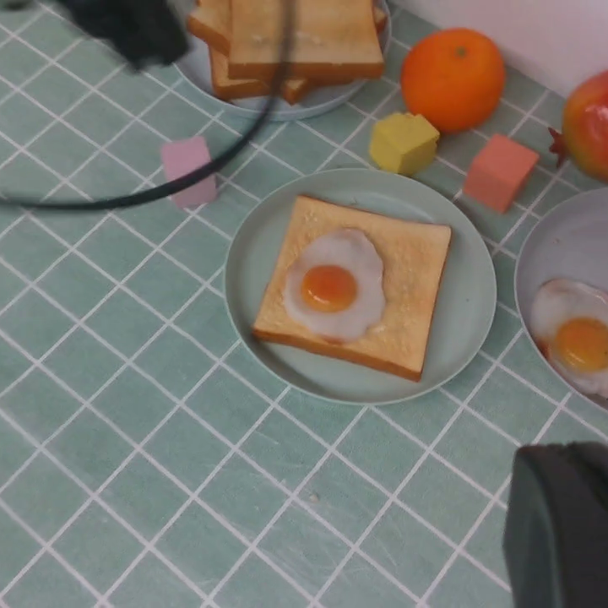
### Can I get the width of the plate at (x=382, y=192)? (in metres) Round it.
I'd say 0.19 m.

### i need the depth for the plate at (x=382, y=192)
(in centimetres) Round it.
Close to 58 cm.

